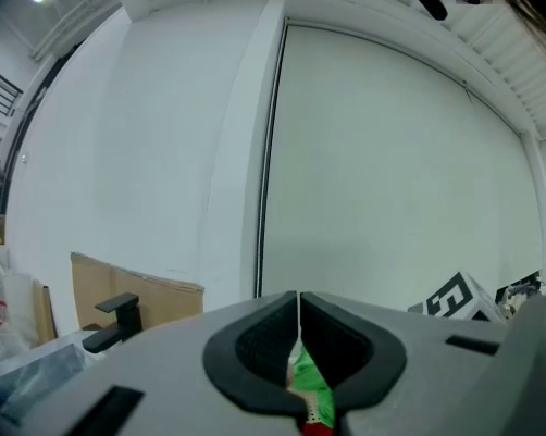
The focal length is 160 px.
| the spot at pixel x=420, y=91 camera depth | 65.4 centimetres. |
| est. distance the spot at pixel x=242, y=128 to the spot at pixel x=269, y=176 | 23.0 centimetres. |
| the spot at pixel x=269, y=176 range from camera | 61.7 centimetres. |
| distance from the spot at pixel x=325, y=248 to the spot at pixel x=362, y=293 | 24.2 centimetres. |
| the spot at pixel x=239, y=298 depth value | 36.7 centimetres. |
